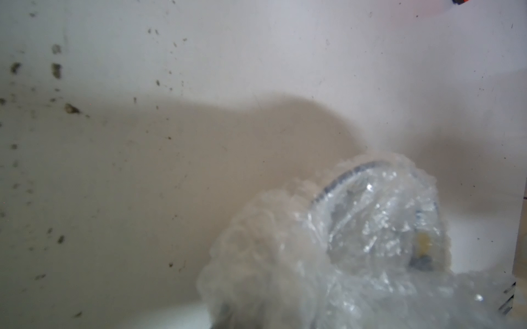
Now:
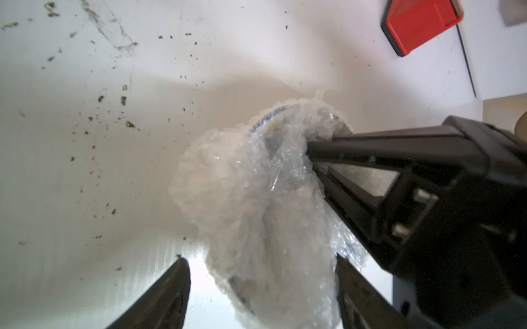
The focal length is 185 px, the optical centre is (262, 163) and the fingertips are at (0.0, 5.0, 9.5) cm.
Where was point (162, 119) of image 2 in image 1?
[123, 99]
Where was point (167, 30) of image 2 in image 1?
out of view
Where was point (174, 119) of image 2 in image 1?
[144, 99]
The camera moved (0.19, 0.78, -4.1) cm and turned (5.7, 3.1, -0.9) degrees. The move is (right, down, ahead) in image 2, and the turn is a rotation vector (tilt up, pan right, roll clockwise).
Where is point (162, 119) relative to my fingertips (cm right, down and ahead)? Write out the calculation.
Match in image 1: (123, 99)
Lens distortion: small
With the camera's turn undone = (123, 99) rotated by (-5.7, -3.1, 0.9) degrees = (112, 114)
Shift in x = 112 - 162 = -50 px
Pixels from centre = 112 - 262 = -150 px
Depth = (focal length * move right - pixels from centre * move ahead) / shift = (185 * 0.19 - (-150) * (-4.1)) / (-50) = (35.15 - 615) / (-50) = -579.85 / (-50) = 11.6 cm
Right of the camera: about -6.3 cm
Down from the camera: about -2.6 cm
Offset = (right, down, depth) - fingertips = (-6.3, -2.6, 11.6) - (0.0, 5.0, 9.5) = (-6.3, -7.6, 2.1) cm
Between the fingers? no
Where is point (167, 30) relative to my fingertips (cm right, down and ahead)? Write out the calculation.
Match in image 1: out of view, so can't triangulate
Estimated depth: about 11.8 cm
Right of the camera: about -6.1 cm
Down from the camera: about -8.0 cm
Offset = (right, down, depth) - fingertips = (-6.1, -8.0, 11.8) - (0.0, 5.0, 9.5) = (-6.1, -13.0, 2.3) cm
Between the fingers? no
